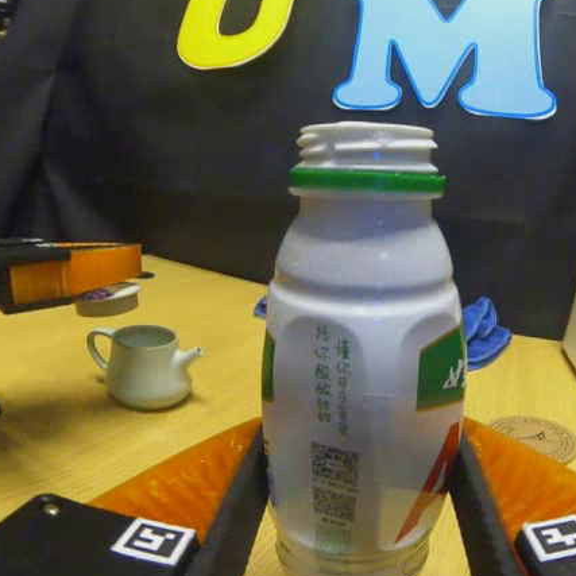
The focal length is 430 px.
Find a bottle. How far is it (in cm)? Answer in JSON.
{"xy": [367, 340], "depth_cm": 8.5}
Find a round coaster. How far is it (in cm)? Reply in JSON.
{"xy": [534, 432], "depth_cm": 34.4}
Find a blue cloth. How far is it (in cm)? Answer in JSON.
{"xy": [487, 337], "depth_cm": 56.8}
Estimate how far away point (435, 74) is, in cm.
63.2
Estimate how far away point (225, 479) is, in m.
0.095
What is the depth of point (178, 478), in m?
0.091
